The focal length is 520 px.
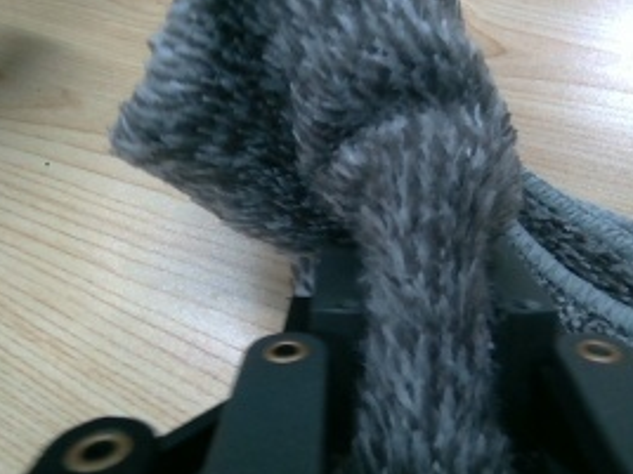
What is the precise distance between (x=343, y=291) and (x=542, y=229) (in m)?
0.047

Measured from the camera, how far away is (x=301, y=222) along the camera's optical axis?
9.7cm

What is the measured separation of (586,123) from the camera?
0.132 meters

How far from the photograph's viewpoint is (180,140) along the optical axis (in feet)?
0.295

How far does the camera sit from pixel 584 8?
0.508 ft

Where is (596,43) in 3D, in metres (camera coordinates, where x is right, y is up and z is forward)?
(0.084, 0.059, 0.147)

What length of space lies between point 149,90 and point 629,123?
0.119 m

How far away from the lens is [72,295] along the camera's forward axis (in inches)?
5.46

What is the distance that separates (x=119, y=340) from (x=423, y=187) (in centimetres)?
9.0

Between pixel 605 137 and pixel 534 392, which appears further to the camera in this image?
pixel 605 137

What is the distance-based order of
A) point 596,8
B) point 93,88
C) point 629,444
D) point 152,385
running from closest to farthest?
point 629,444 < point 152,385 < point 596,8 < point 93,88

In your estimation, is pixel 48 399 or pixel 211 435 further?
pixel 48 399

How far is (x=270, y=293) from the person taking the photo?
12.3 cm

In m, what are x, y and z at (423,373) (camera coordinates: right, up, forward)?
(0.014, -0.018, 0.066)

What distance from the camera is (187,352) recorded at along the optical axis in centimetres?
12.3

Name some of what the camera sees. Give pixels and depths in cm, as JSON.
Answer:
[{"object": "fuzzy sock", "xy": [390, 194], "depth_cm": 7.4}, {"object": "table", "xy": [48, 277], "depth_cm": 14.4}]

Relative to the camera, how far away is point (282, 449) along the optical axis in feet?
0.176
